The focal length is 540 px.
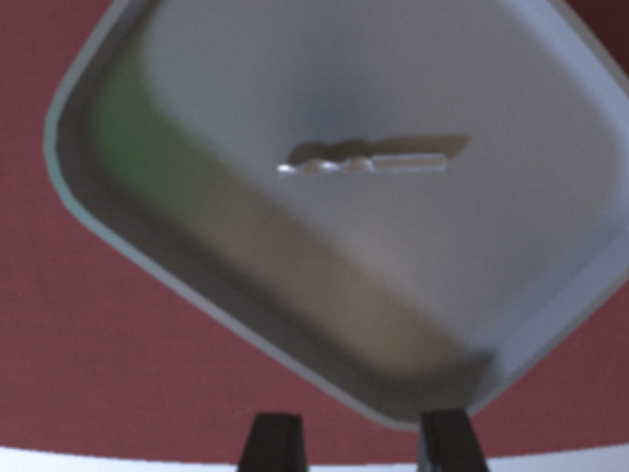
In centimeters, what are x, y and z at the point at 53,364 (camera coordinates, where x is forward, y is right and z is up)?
(28.1, -15.0, -7.0)

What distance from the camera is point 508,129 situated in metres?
0.224

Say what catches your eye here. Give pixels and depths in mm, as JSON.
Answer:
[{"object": "tray", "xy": [341, 61], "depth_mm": 215}]

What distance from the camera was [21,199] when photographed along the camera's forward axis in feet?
0.798

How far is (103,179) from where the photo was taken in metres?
0.236

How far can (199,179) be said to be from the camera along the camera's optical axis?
0.774 ft

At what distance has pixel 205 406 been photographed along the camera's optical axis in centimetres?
29.0

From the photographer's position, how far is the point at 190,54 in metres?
0.215

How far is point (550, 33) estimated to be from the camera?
206 millimetres

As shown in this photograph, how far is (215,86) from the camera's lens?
220 mm
